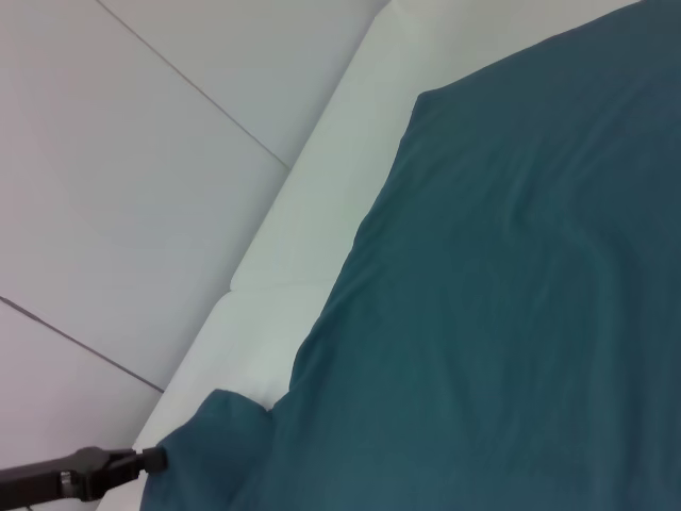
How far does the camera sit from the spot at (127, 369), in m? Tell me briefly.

From the lens, the spot at (127, 369) is about 0.833 m away.

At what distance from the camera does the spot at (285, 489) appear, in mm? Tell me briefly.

The depth of the spot at (285, 489) is 527 mm.

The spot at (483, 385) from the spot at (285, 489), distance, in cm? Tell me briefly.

Measured in 3D, the distance from the spot at (483, 385) to the spot at (285, 489) is 19.1 cm.

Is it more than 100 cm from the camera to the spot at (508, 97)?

no

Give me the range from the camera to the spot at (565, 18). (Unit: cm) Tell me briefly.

The spot at (565, 18) sits 66.5 cm from the camera.

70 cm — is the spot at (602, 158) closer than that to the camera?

yes

